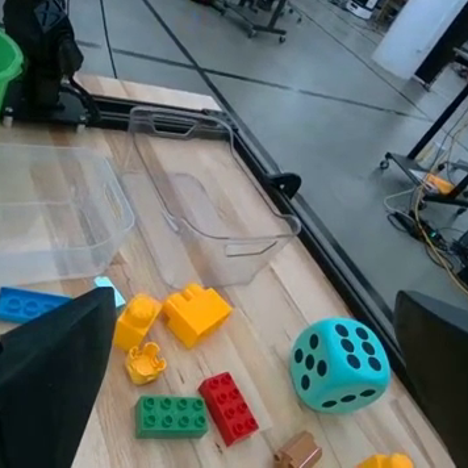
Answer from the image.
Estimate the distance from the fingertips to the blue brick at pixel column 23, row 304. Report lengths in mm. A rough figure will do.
approximately 372mm
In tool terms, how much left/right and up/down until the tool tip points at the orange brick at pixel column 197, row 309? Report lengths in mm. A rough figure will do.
32mm to the left, 194mm down
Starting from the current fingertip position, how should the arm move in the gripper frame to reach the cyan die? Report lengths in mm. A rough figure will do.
119mm to the right, 226mm down, 282mm forward
